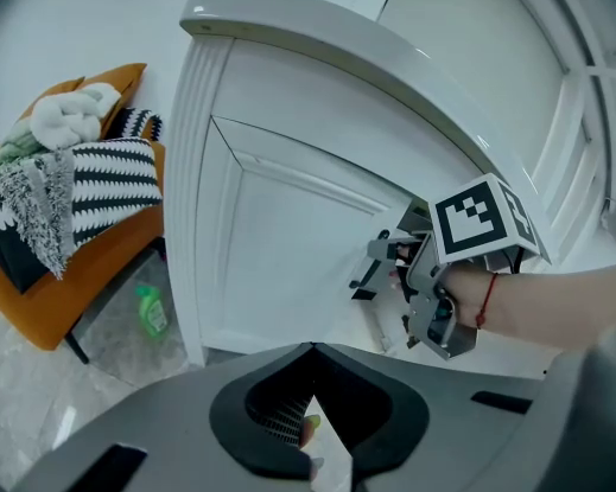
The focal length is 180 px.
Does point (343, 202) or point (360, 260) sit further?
point (360, 260)

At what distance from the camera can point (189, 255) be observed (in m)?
0.251

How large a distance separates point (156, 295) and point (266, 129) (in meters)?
0.547

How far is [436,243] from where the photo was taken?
0.137 meters

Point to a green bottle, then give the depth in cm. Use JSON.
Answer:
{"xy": [150, 308], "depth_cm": 41.2}

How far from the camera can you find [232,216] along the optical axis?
0.228 meters

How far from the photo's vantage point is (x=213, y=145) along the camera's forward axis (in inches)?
6.99

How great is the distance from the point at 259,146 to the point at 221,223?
0.113 metres

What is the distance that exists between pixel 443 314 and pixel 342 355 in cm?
12.7

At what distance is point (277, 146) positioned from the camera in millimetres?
187

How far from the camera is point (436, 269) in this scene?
132 mm

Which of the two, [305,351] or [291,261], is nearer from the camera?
[305,351]

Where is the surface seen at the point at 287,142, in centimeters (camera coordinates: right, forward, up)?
(-2.3, 18.6, 11.6)

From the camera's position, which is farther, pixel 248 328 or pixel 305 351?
pixel 248 328

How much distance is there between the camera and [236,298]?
1.018 ft

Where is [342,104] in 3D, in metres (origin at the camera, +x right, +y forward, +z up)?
(0.037, 0.166, 0.155)

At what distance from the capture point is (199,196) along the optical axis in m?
0.207

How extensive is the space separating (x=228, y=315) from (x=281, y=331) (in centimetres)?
12.1
